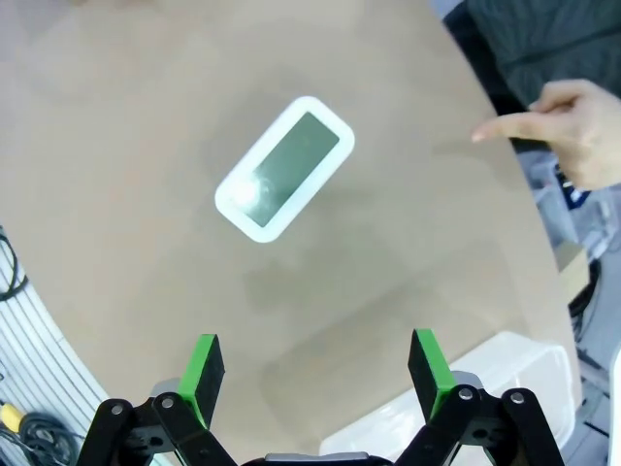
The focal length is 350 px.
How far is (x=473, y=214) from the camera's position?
0.384 m

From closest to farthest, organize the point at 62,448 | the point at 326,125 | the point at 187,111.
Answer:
the point at 326,125 < the point at 187,111 < the point at 62,448

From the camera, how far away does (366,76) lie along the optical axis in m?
0.351

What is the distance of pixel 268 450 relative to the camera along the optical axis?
1.307ft

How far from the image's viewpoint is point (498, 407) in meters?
0.087

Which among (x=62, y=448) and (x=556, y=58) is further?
(x=62, y=448)

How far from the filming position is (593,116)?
186 millimetres

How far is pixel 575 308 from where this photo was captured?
57.95 inches

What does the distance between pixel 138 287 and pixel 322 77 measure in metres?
0.303

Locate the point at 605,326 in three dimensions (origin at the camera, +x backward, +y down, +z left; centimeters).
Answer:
(-161.8, 55.1, -186.3)

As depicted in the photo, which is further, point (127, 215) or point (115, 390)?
point (115, 390)

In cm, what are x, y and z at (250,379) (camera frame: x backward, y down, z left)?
(-38.1, 16.1, 7.0)

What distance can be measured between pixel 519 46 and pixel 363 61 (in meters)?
0.245

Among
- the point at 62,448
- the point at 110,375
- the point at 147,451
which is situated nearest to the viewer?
the point at 147,451

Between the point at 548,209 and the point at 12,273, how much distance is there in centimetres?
177.0

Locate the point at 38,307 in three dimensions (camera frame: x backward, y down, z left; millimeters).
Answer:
(-468, 116, 468)

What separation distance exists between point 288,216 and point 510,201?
0.278 m

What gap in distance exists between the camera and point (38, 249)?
1.095 feet

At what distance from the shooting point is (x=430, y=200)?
37.6cm

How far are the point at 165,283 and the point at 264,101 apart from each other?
0.721ft

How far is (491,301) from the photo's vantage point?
40.2 centimetres

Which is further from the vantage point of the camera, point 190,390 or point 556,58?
point 556,58

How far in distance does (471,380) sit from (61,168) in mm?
425
